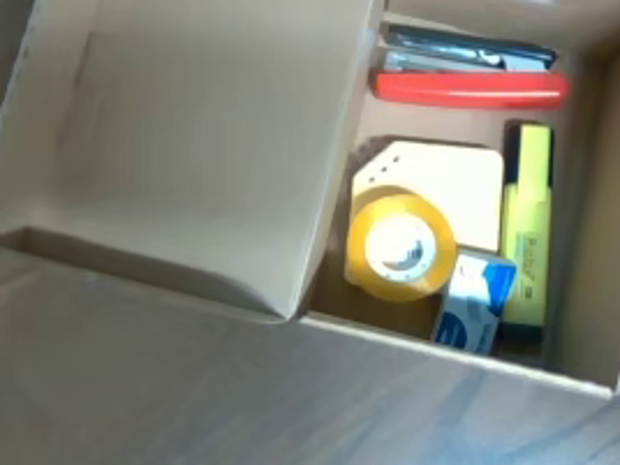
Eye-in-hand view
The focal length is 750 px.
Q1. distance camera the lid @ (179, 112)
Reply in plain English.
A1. Looks like 33.1cm.

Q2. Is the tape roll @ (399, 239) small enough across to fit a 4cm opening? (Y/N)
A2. N

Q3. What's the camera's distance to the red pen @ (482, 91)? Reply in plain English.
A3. Around 40.9cm.

